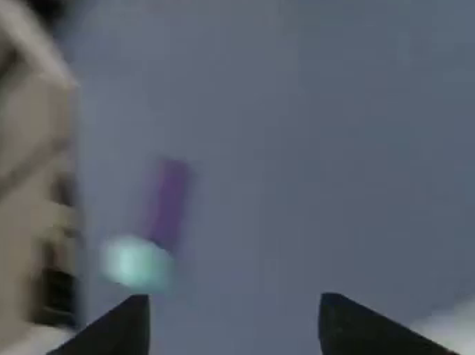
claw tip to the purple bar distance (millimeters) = 270
